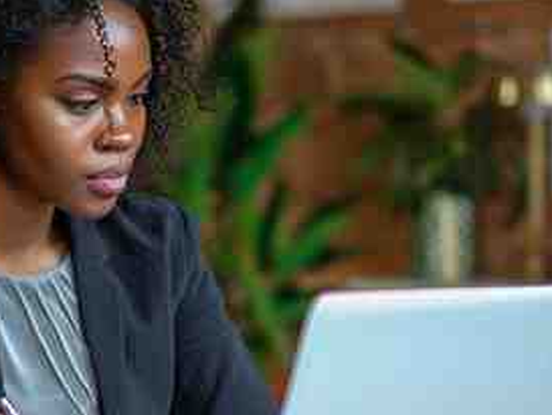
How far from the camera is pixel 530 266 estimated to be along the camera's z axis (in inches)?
225

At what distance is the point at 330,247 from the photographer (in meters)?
6.04

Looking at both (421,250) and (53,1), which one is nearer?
(53,1)

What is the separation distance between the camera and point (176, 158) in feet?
18.8

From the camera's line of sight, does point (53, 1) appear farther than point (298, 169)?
No

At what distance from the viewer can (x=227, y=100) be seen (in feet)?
18.8

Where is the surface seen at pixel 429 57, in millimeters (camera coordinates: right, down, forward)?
(440, -430, 6036)

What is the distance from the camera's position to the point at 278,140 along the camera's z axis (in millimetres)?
5728

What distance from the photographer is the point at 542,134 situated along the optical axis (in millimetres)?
5720

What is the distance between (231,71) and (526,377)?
429 centimetres

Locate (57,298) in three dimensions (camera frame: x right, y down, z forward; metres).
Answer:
(-0.24, 0.10, 2.21)

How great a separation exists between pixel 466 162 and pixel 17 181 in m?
3.62

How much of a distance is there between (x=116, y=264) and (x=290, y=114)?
373 cm

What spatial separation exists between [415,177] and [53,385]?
371 cm

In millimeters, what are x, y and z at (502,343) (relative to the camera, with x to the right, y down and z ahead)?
(170, 103, 1573)

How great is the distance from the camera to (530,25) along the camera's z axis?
19.3 feet

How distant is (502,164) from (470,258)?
0.88ft

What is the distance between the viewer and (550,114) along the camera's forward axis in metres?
5.66

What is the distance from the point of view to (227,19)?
601cm

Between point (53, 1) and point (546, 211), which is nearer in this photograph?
point (53, 1)

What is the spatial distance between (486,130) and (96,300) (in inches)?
142
